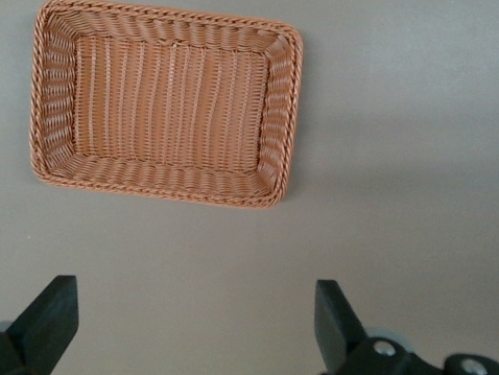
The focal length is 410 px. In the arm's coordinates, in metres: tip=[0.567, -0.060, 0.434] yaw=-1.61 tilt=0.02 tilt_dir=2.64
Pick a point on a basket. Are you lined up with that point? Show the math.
Basket: at (164, 102)
Going straight down, the gripper lands at: (218, 160)
Error right in the image: about -0.076 m
Error up in the image: about 0.085 m
Image right, in the arm's axes = (cos(yaw), sin(yaw)) = (cos(-1.61), sin(-1.61)) = (-0.039, -0.999)
Image up, in the arm's axes = (-sin(yaw), cos(yaw)) = (0.999, -0.039)
Move = error right * image right + error up * image up = -0.076 * (-0.039, -0.999) + 0.085 * (0.999, -0.039) = (0.088, 0.073) m
Target = tip + move = (0.567, -0.060) + (0.088, 0.073) = (0.655, 0.013) m
Distance to move = sqrt(0.088^2 + 0.073^2) = 0.114 m
Lined up (within 0.02 m)? 0.114 >= 0.02, so no
